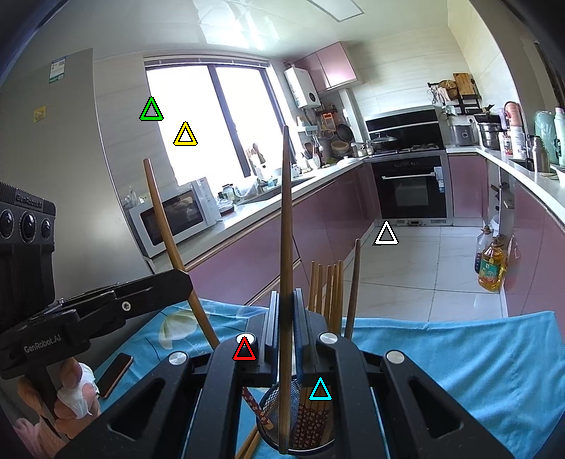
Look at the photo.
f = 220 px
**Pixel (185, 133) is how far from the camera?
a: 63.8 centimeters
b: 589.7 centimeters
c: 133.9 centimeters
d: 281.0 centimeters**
c: 133.9 centimeters

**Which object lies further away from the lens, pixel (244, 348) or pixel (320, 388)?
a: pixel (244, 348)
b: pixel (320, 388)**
b: pixel (320, 388)

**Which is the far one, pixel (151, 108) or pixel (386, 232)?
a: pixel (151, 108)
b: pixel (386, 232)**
b: pixel (386, 232)

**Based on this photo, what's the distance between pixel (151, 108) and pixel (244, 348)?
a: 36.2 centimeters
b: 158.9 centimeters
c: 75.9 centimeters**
b: 158.9 centimeters

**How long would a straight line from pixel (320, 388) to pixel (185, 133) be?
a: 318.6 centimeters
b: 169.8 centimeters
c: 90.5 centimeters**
b: 169.8 centimeters

